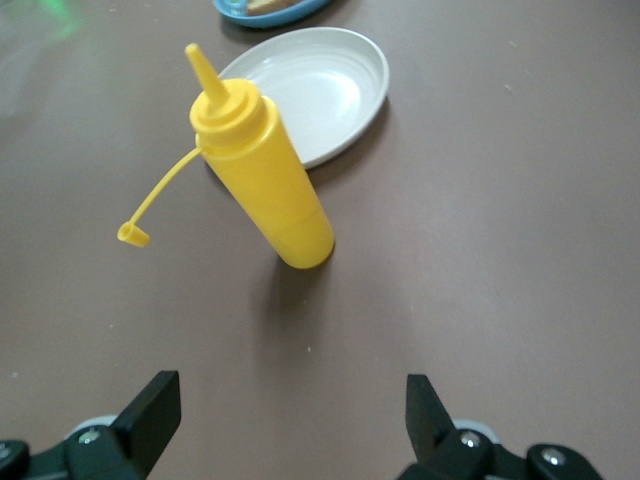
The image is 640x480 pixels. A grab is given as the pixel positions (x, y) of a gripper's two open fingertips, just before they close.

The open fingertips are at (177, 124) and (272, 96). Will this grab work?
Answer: Yes

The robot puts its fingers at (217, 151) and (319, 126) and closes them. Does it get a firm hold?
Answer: No

